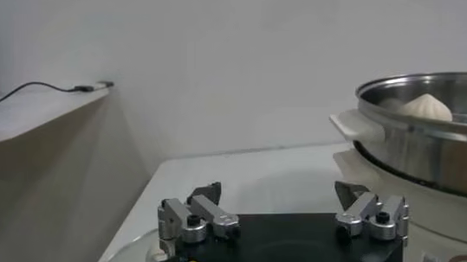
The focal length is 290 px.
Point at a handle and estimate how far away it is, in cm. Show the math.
Location: (359, 129)
Opposite edges: (334, 125), (379, 125)
Size in pixels = 379 - 334 = 45 px
True size ≈ 5.6 cm
Depth = focal length * true size / size in pixels = 290 * 5.6 / 45 = 36.1 cm
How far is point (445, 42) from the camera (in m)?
0.726
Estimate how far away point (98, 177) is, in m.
0.769
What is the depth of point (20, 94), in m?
0.653
